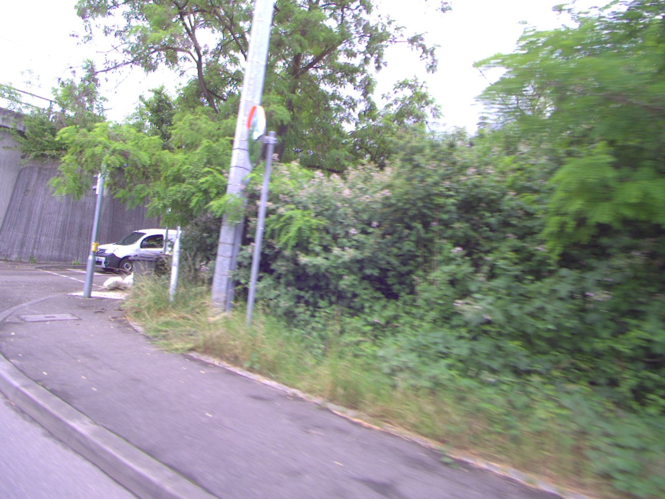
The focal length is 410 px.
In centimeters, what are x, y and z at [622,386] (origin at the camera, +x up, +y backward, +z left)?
(-146, -468, -320)

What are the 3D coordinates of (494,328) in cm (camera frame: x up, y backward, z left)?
(-92, -507, -195)

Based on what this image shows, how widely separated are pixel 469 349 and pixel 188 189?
5.57 m

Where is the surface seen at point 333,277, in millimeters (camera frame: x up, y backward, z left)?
(-401, -5984, -1)

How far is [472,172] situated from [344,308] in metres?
2.56

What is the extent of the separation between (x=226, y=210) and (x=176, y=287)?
5.82ft

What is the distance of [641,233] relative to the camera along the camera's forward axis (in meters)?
4.70

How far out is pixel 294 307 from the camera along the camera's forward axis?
21.2ft

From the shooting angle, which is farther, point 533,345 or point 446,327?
point 446,327

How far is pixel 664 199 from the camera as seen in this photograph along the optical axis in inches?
141

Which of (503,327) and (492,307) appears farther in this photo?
(503,327)

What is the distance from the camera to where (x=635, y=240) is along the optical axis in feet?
14.3

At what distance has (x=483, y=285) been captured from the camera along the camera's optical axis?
5053mm

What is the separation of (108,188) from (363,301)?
6015mm

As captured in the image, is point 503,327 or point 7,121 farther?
point 7,121

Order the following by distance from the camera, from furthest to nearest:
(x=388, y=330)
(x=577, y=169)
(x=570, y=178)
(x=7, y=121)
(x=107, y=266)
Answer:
(x=7, y=121) > (x=107, y=266) > (x=388, y=330) > (x=570, y=178) > (x=577, y=169)

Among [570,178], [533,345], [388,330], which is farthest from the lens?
[388,330]

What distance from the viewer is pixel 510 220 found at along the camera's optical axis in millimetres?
5401

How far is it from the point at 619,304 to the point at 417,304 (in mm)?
2526

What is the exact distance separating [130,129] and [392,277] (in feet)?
19.1

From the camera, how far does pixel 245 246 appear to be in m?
7.64

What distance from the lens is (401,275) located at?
629 cm

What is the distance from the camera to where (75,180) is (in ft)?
23.8
